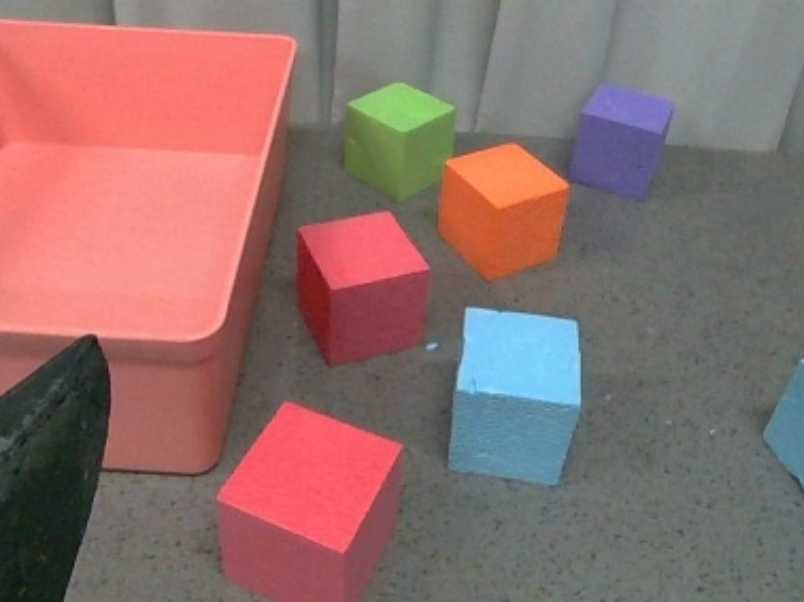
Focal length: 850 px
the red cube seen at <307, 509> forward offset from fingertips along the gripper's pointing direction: 6.4 inches
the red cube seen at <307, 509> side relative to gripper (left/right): Left
